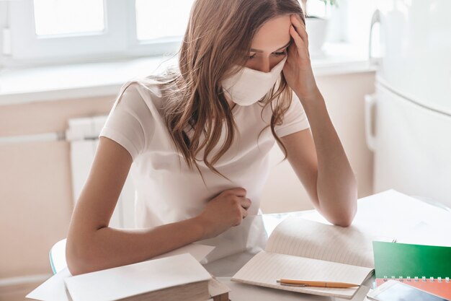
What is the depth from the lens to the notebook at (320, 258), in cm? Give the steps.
Edge pixels: (232, 278), (389, 240)
Physical size across the view ≈ 30.3 cm
Apparent size = √((389 − 232)² + (278 − 240)²) = 162 px
Focal length ≈ 980 px
Distance from the camera = focal length × physical size / apparent size = 980 × 30.3 / 162 = 183.3 cm
